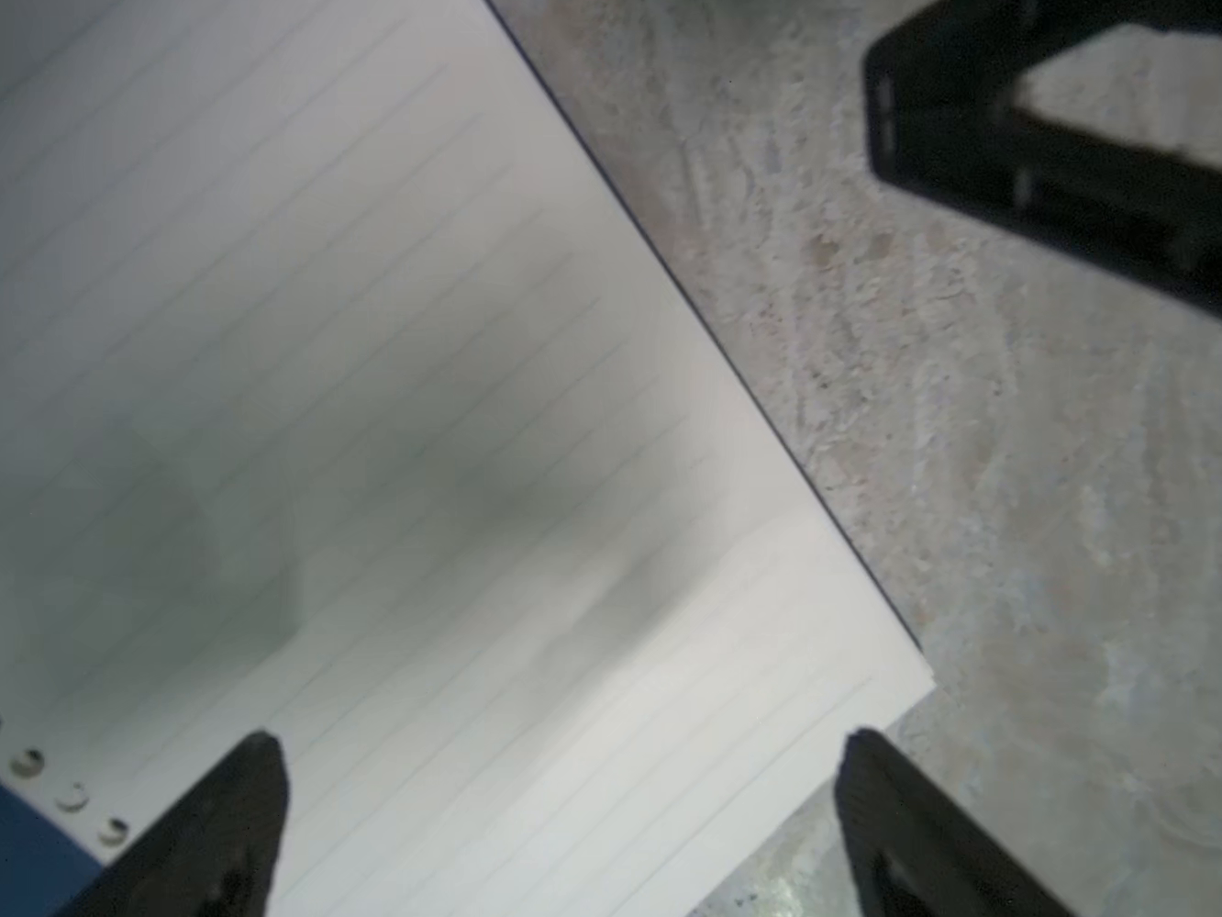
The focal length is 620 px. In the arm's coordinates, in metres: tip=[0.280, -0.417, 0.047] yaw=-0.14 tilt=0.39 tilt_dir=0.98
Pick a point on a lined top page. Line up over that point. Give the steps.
Lined top page: at (265, 338)
Spot straight below the gripper: (530, 630)
Offset right in the picture ≈ -0.050 m
Offset up in the picture ≈ 0.059 m
Picture right, in the arm's axes = (cos(yaw), sin(yaw)) = (cos(-0.14), sin(-0.14)) = (0.990, -0.140)
Picture up, in the arm's axes = (-sin(yaw), cos(yaw)) = (0.140, 0.990)
Move = offset right × picture right + offset up × picture up = -0.050 × (0.990, -0.140) + 0.059 × (0.140, 0.990) = (-0.041, 0.065) m
New position = tip + move = (0.280, -0.417) + (-0.041, 0.065) = (0.239, -0.352) m
Length of the move = √((-0.041)² + 0.065²) = 0.077 m
Lined up before moving (within 0.02 m)? 0.077 ≥ 0.02, so no
